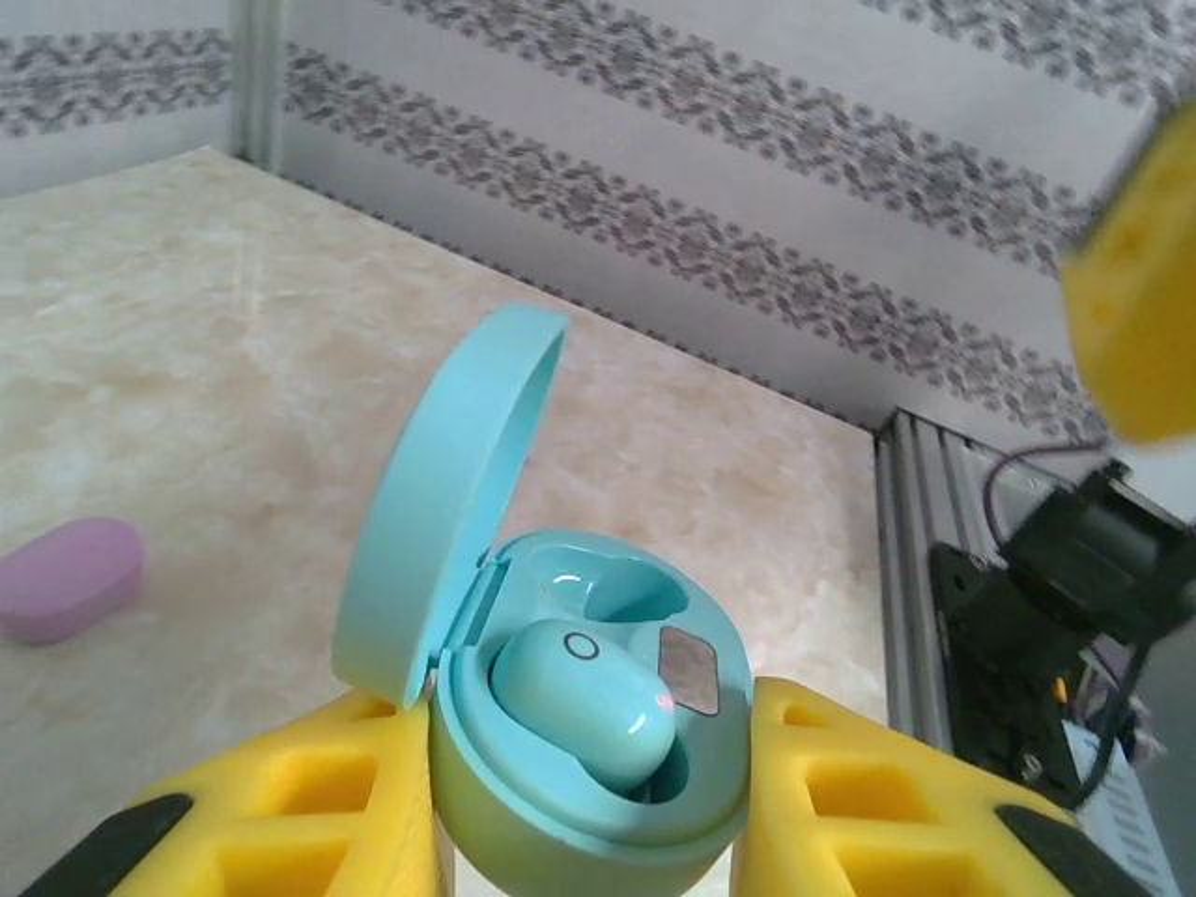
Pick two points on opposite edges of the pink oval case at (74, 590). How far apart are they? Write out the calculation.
Real size: about 4.5 cm
Edges: (45, 535), (92, 624)
Apparent size = sqrt((92 - 45)^2 + (624 - 535)^2) = 101 px
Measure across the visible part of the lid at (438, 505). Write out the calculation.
Real size: about 4.7 cm
Edges: (362, 687), (523, 307)
Apparent size = sqrt((523 - 362)^2 + (687 - 307)^2) = 413 px
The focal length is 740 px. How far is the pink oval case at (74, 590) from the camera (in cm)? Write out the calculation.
Depth = focal length * real size / apparent size = 740 * 4.5 / 101 = 33.0 cm
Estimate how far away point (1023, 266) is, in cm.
63.8
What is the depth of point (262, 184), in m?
0.699
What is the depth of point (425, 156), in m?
0.747
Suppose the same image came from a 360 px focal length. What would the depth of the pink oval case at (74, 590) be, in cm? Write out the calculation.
Depth = focal length * real size / apparent size = 360 * 4.5 / 101 = 16.0 cm
